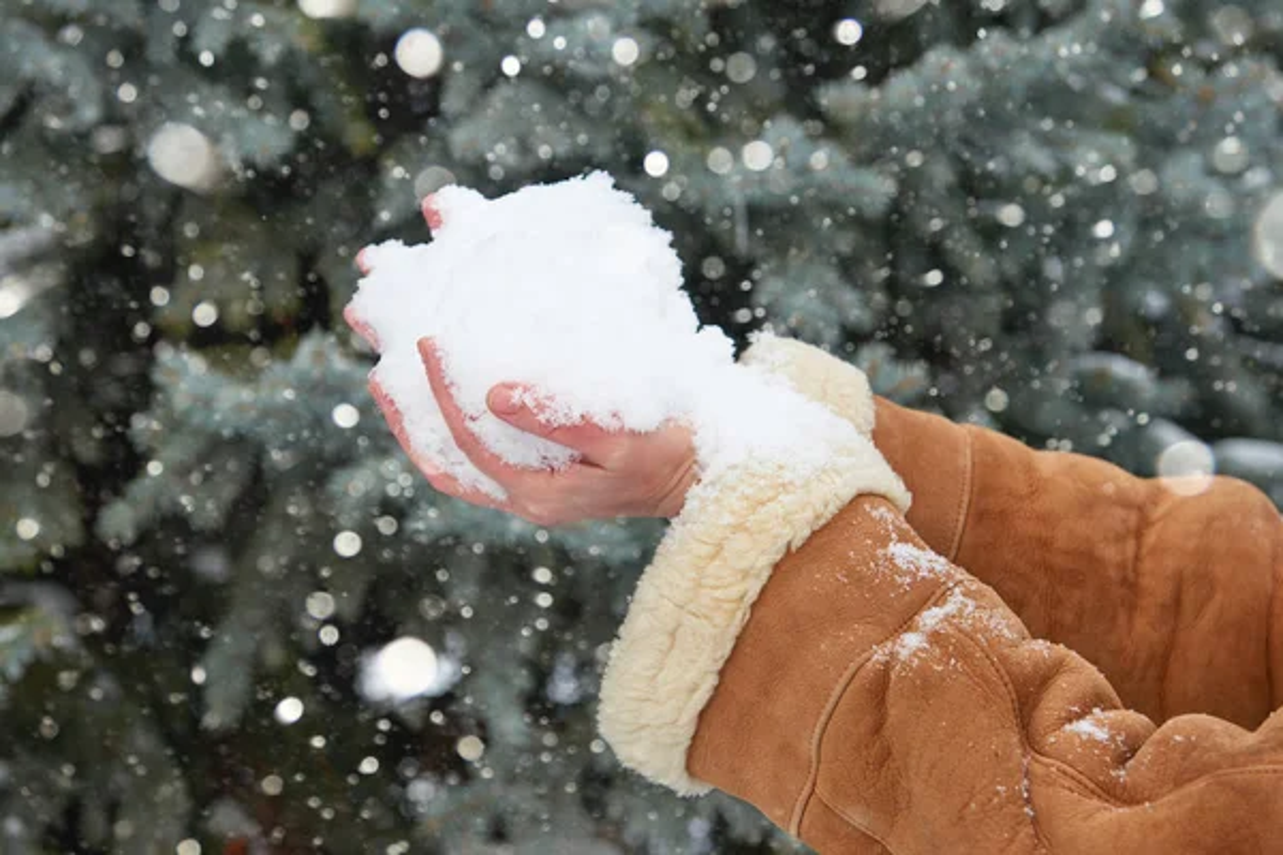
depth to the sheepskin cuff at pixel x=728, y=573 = 64.7 cm.
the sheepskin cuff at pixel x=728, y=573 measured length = 21.0 cm.
